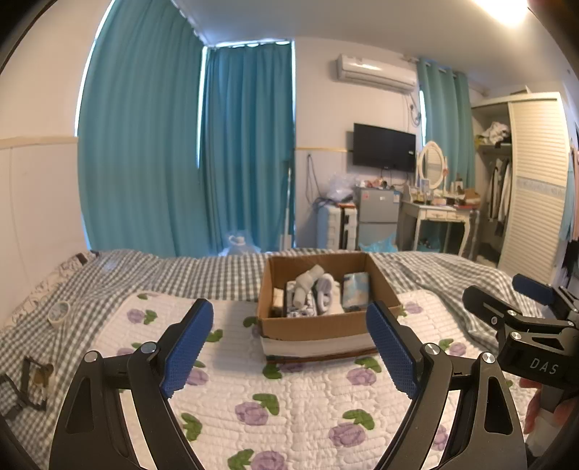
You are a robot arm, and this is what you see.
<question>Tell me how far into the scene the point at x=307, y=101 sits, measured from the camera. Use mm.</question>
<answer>Somewhere near 1883 millimeters.</answer>
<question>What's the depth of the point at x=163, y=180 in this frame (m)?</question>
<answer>It's roughly 1.316 meters from the lens.</answer>
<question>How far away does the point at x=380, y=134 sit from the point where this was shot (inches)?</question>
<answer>Roughly 74.4 inches from the viewpoint.</answer>
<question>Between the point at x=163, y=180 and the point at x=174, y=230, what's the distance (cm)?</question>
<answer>Close to 39.6 centimeters.</answer>
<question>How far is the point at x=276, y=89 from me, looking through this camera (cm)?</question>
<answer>Approximately 186.8 centimeters.</answer>
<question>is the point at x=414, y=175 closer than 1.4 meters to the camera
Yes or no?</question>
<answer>No.</answer>
